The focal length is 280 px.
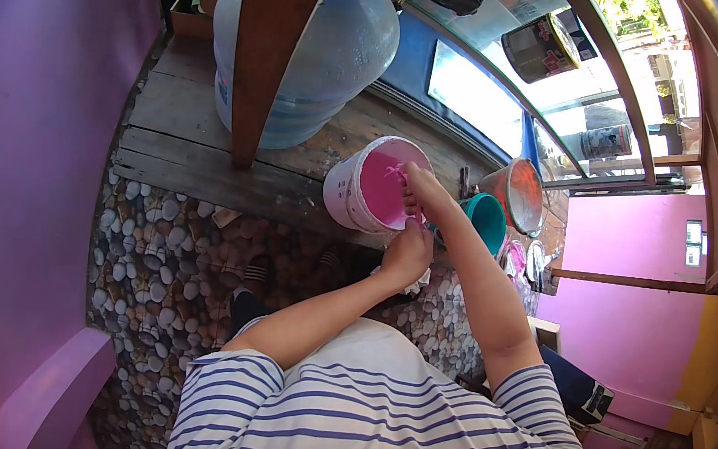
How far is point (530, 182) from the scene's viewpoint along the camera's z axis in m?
0.849

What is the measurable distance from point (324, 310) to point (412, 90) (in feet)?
2.140

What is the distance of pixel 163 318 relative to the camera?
41.77 inches

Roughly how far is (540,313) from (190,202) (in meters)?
2.937

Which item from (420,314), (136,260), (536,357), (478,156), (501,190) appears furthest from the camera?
(420,314)

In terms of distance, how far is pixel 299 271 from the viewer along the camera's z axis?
51.69 inches

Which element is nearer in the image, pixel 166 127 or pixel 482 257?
pixel 482 257

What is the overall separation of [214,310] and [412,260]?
1.155m

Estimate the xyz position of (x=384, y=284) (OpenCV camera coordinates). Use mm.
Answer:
(36, 83, 382)

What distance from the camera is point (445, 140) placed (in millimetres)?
821

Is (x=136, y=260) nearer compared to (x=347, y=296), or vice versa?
(x=347, y=296)

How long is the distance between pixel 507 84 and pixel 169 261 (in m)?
1.436

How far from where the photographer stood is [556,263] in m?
1.187

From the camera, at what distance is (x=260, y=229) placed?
49.52 inches

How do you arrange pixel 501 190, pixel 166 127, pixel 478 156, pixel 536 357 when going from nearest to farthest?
pixel 536 357 < pixel 166 127 < pixel 501 190 < pixel 478 156

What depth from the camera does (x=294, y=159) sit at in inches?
24.33

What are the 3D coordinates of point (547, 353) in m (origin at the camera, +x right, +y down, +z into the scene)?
(1.399, 0.932, 1.530)

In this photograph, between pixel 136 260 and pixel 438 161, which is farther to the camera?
pixel 136 260

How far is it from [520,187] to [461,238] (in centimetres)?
67.1

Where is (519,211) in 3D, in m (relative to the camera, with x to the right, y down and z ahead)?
(0.568, -0.048, 0.865)

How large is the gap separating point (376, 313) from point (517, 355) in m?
1.269

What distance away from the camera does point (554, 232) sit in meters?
1.174

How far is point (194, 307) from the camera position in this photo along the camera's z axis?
114.6 cm
